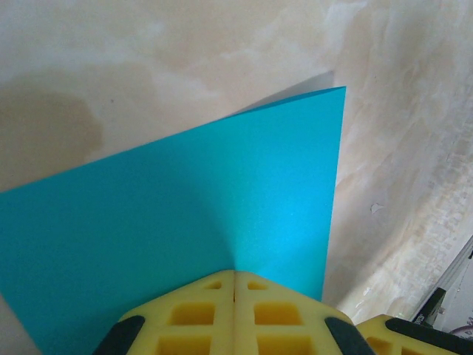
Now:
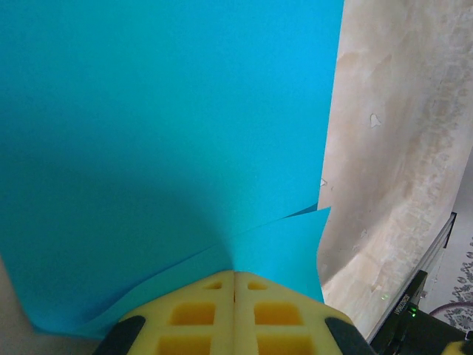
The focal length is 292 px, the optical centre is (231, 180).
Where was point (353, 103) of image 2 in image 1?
[351, 208]
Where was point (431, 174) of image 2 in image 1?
[449, 210]
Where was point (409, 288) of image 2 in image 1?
[424, 308]
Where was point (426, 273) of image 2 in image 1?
[444, 290]
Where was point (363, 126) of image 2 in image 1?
[363, 218]
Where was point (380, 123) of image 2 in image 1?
[382, 206]
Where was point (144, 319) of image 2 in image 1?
on the gripper
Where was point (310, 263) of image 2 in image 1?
hidden
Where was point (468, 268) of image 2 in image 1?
out of view
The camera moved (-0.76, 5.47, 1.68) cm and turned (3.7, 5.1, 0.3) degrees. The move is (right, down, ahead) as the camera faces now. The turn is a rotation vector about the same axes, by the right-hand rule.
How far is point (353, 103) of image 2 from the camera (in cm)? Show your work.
In image 1: (351, 208)
Lens distortion: small
Corrected for the turn = (351, 208) rotated by (-3.7, -5.1, -0.3) degrees = (323, 225)
Shift in y = 225 - 103 = 122 px
Pixels from centre = 225 - 180 = 45 px
Depth = (focal length * move down - pixels from centre * move ahead) / shift = (292 * 5.47 - 45 * 1.68) / 122 = (1597.24 - 75.6) / 122 = 1521.64 / 122 = 12.5 cm
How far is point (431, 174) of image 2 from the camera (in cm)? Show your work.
In image 1: (449, 210)
Lens distortion: small
Corrected for the turn = (449, 210) rotated by (-3.7, -5.1, -0.3) degrees = (413, 226)
Shift in y = 226 - 174 = 52 px
Pixels from centre = 226 - 180 = 46 px
Depth = (focal length * move down - pixels from centre * move ahead) / shift = (292 * 5.47 - 46 * 1.68) / 52 = (1597.24 - 77.28) / 52 = 1519.96 / 52 = 29.2 cm
